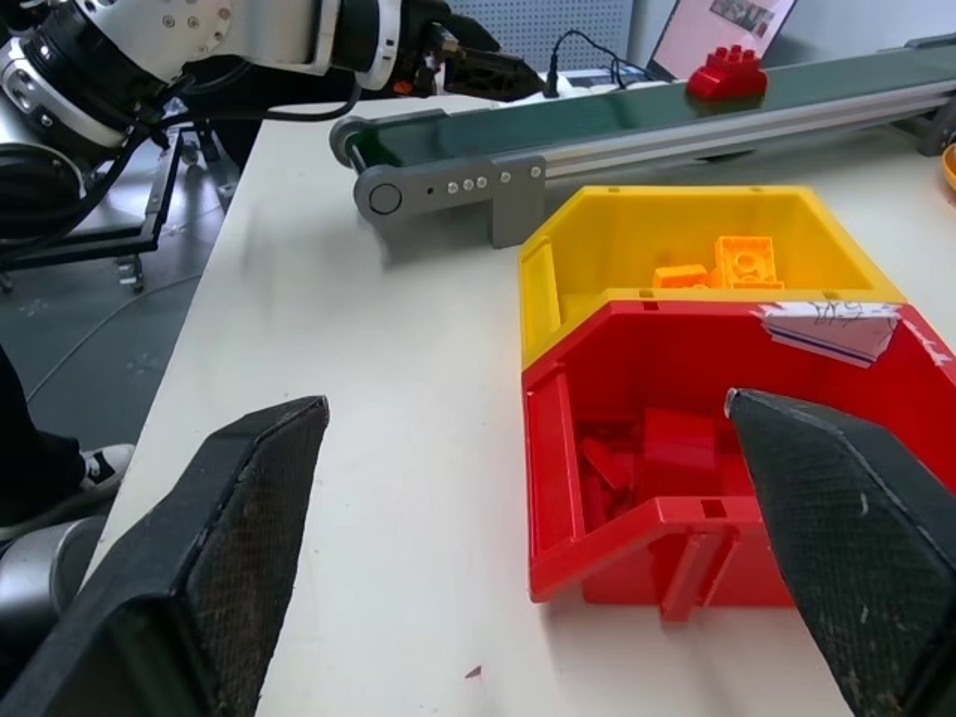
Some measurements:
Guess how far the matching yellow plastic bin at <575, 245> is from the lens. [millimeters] Roughly 369 millimeters from the viewpoint.
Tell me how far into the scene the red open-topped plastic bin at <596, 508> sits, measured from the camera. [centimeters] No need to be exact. 26 centimeters from the camera.
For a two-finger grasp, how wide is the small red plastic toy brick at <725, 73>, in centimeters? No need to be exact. It measures about 6 centimeters.
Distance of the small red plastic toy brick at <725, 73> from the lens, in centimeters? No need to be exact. The camera is 51 centimeters from the small red plastic toy brick at <725, 73>.
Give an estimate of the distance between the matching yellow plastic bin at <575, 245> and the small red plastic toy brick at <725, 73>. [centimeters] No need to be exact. Around 27 centimeters.
